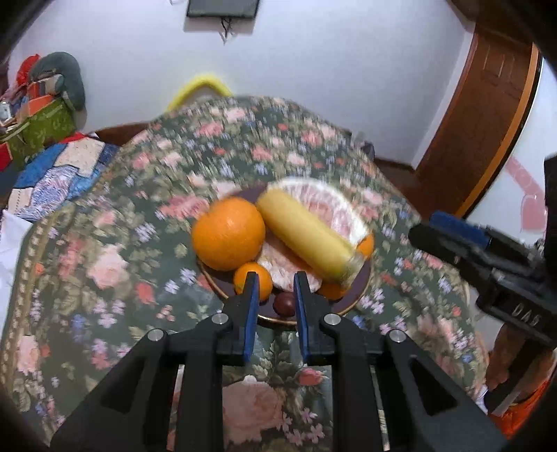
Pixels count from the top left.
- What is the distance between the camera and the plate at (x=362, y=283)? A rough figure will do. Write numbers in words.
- eight inches
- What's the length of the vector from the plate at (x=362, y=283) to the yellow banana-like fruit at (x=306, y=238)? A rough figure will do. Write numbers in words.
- three inches
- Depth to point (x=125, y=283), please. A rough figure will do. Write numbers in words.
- six inches
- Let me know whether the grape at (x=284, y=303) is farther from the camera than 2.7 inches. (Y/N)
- Y
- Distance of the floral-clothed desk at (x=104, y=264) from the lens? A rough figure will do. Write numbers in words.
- six inches
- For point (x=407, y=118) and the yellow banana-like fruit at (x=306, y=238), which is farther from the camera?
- point (x=407, y=118)
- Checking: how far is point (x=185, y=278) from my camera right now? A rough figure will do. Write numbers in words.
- seven inches
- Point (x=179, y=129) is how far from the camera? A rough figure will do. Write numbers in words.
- seventeen inches
